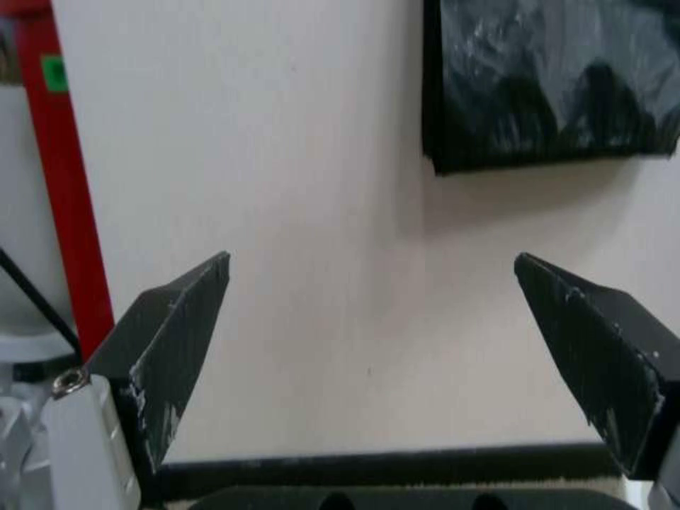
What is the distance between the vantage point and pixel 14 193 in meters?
0.656

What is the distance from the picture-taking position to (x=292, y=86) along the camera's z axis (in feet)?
1.388

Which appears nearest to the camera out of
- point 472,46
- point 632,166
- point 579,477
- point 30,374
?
point 472,46

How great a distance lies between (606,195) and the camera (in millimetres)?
466

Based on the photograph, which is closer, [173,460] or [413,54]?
[413,54]

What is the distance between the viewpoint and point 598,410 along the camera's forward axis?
0.278 feet

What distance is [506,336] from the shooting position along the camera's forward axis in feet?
1.692

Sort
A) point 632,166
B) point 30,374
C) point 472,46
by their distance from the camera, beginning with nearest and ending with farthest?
point 472,46 → point 632,166 → point 30,374

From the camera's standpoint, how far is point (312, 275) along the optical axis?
48.5 cm

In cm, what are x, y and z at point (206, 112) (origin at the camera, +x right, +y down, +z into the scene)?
(-16.8, -13.3, 43.1)

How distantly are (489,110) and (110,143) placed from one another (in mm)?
460

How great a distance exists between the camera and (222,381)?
527 millimetres

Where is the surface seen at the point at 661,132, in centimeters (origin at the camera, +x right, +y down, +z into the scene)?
(35.7, -10.2, 38.3)

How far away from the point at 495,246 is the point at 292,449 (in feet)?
1.277

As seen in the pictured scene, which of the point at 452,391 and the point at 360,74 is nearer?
the point at 360,74

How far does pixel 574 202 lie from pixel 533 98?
0.177 metres

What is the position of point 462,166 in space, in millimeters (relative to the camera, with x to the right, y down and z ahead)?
(133, -73, 379)

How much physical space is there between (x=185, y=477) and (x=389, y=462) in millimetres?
335

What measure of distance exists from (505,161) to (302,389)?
1.200 feet

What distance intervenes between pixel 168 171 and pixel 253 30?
0.571 ft

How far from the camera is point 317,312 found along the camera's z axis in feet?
1.636

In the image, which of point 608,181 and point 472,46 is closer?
point 472,46

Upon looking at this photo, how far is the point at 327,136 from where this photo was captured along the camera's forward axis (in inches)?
17.23
